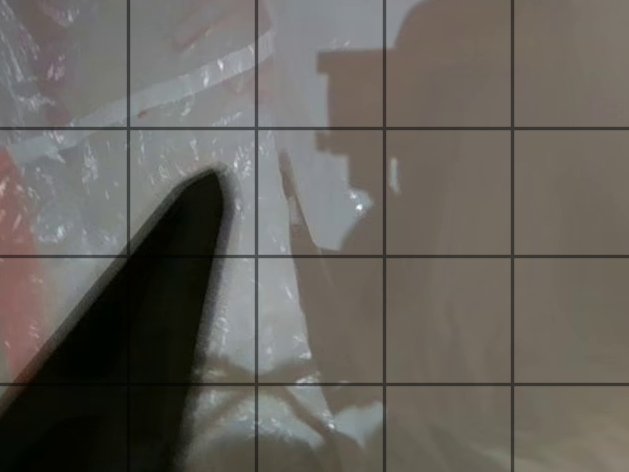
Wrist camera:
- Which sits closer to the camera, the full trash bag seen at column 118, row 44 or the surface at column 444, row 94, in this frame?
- The surface at column 444, row 94 is in front.
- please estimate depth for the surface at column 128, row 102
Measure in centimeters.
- About 36.1 centimetres from the camera.
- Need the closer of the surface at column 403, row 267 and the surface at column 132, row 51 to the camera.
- The surface at column 403, row 267 is the nearer one.
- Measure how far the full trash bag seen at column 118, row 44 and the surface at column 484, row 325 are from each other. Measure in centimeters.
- Roughly 24.4 centimetres.
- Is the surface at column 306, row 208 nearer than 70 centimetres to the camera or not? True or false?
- True.
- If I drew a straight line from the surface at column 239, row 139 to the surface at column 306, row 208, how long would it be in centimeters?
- It comes to 5.1 centimetres.
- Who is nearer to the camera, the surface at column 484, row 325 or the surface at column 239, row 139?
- The surface at column 484, row 325 is closest.
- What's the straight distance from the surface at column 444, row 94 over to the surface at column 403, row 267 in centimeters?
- Around 8.6 centimetres, point to point.
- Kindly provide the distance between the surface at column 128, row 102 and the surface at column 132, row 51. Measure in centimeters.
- Approximately 2.8 centimetres.
